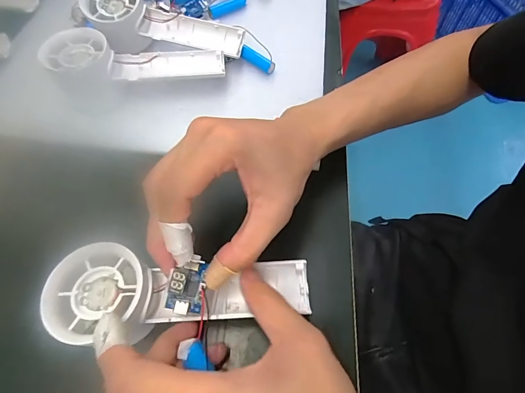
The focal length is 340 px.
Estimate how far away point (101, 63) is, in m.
0.312
